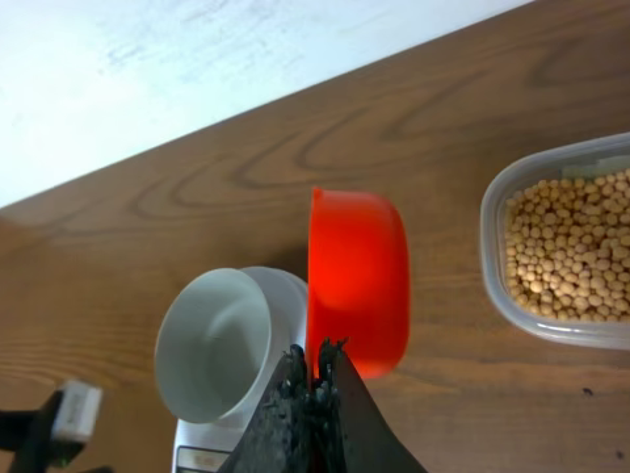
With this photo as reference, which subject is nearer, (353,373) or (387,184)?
(353,373)

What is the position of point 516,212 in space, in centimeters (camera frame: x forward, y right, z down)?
(27.7, 12.9, -1.6)

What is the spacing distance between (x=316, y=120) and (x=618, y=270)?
336 mm

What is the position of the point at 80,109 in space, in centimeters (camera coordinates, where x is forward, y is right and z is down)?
(56.8, -32.0, -17.3)

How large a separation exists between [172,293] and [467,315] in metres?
0.333

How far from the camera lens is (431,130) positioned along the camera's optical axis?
40.5 cm

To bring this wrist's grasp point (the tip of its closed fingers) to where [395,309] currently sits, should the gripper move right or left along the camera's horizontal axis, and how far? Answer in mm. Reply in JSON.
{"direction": "right", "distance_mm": 24}

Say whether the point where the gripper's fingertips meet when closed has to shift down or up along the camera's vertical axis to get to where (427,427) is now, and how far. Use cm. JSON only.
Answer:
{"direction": "down", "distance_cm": 10.2}

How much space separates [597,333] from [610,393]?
72 millimetres

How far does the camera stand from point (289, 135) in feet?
1.653

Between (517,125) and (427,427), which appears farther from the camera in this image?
(517,125)

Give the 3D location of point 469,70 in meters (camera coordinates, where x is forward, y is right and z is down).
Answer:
(0.412, 0.148, -0.160)

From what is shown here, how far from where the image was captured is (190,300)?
14.48 inches

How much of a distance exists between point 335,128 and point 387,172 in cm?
9.5

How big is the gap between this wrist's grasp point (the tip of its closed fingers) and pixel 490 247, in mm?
203

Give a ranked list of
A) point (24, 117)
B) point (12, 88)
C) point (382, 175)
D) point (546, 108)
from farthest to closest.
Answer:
1. point (24, 117)
2. point (12, 88)
3. point (382, 175)
4. point (546, 108)

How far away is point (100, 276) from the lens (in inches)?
23.20

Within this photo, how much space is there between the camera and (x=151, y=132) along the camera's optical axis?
604 millimetres

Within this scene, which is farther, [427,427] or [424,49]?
[424,49]

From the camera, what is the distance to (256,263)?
0.450 m

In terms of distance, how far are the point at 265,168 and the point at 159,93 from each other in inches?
6.91

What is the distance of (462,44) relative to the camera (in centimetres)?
42.8

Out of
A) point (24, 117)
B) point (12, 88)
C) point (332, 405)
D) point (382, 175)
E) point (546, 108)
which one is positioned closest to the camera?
point (332, 405)

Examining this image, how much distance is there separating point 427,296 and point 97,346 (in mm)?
421

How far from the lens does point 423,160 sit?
1.304 feet

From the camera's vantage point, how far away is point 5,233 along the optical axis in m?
0.812

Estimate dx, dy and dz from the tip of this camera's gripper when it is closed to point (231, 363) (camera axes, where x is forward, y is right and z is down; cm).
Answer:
(27.2, -6.9, 7.5)
